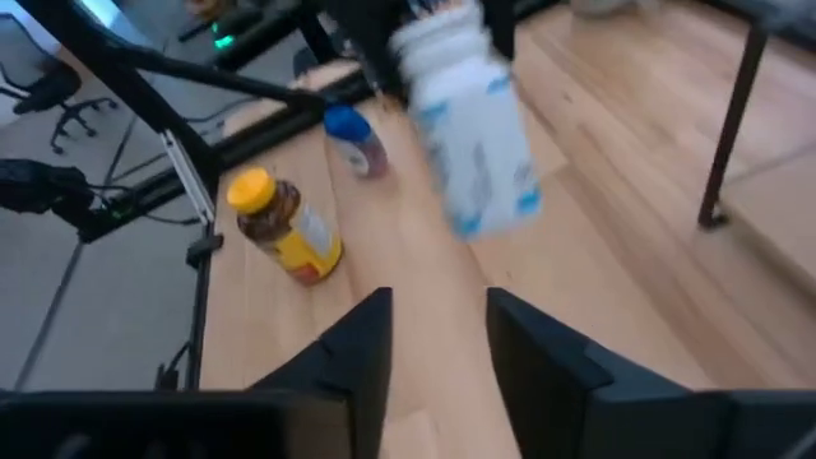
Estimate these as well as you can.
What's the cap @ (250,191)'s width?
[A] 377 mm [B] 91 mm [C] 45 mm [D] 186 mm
C
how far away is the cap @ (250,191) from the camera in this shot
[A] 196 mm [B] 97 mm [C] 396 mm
C
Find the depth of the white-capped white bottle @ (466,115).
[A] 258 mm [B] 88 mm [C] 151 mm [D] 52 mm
C
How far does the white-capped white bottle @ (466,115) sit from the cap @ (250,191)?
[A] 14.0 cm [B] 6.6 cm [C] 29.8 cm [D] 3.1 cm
C
